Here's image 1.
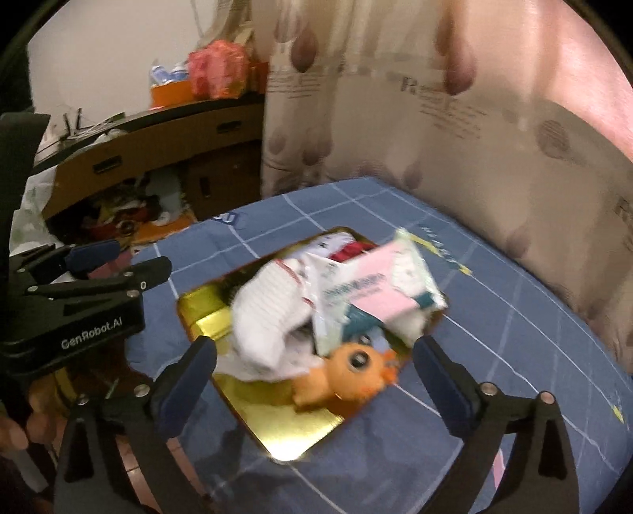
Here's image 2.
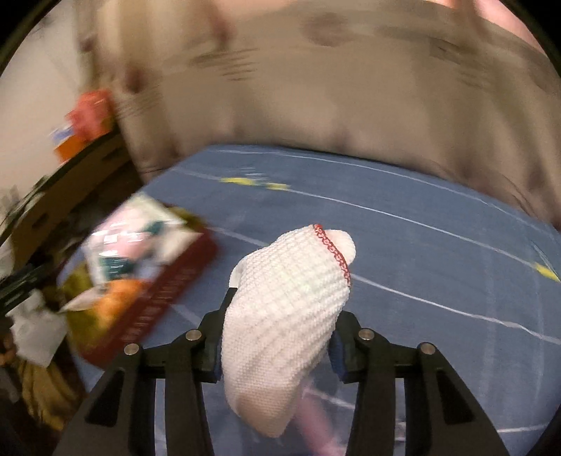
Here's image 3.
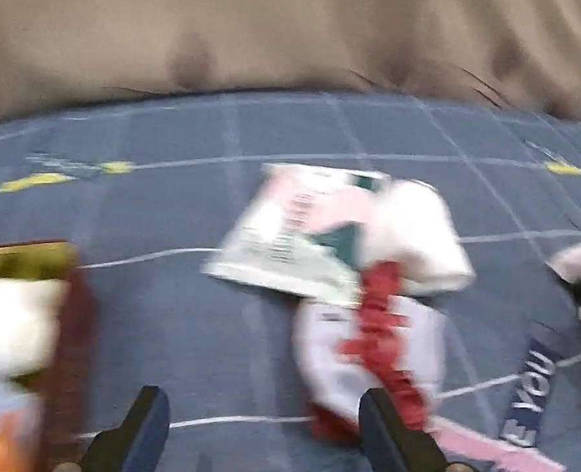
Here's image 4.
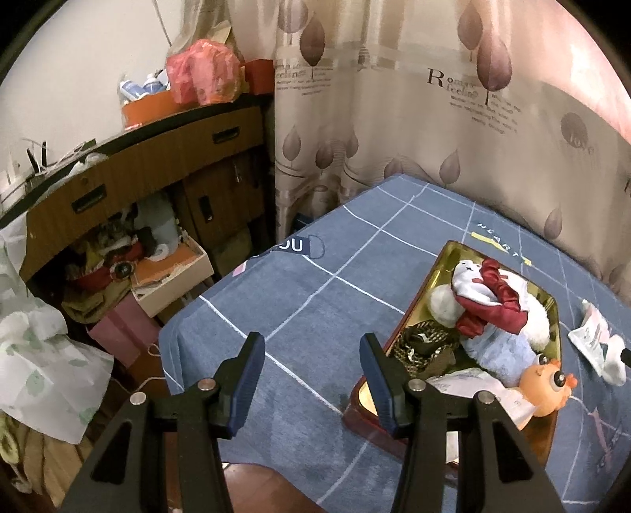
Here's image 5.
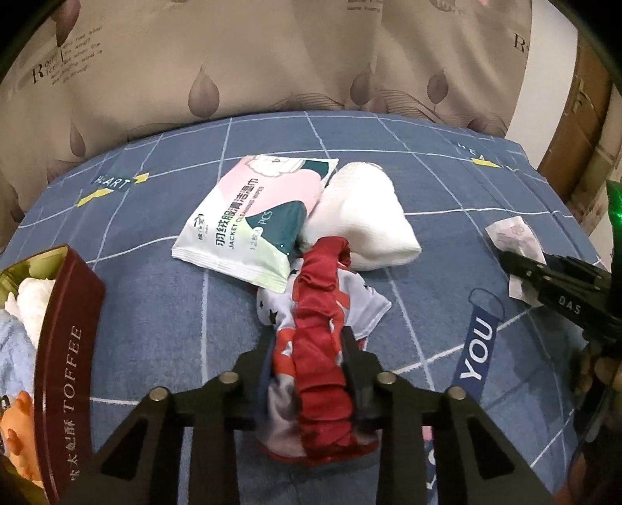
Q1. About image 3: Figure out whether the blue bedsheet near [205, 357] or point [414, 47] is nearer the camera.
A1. The blue bedsheet near [205, 357]

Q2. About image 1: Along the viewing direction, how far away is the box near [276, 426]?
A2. ~17.0 cm

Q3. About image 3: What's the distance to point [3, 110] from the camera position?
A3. ~41.2 cm

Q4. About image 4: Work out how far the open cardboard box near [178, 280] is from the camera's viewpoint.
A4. ~68.0 cm

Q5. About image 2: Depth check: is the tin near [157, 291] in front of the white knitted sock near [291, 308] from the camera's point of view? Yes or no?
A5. No

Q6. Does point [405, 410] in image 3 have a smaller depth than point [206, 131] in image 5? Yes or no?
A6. Yes

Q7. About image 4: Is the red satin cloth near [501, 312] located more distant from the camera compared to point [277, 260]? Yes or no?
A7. No

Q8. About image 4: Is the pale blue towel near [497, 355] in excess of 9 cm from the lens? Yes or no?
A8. Yes

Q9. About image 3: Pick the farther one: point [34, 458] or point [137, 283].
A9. Point [137, 283]

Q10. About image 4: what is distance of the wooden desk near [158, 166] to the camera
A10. ~46.8 cm

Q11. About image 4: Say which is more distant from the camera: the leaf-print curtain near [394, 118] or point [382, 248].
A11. The leaf-print curtain near [394, 118]

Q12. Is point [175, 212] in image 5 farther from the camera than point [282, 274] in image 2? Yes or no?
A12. Yes

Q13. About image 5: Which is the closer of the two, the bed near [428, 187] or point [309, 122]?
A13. The bed near [428, 187]

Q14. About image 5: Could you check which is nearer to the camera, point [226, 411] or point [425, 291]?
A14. Point [226, 411]

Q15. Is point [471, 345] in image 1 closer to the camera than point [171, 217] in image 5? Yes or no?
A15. No

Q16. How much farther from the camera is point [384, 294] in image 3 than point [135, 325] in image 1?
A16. 12.2 cm

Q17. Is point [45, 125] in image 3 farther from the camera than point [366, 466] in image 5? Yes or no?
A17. Yes

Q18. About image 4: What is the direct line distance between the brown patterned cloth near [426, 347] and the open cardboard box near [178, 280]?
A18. ~72.0 cm

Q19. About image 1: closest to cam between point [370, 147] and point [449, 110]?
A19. Point [449, 110]

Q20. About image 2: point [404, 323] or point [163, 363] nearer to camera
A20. Point [163, 363]

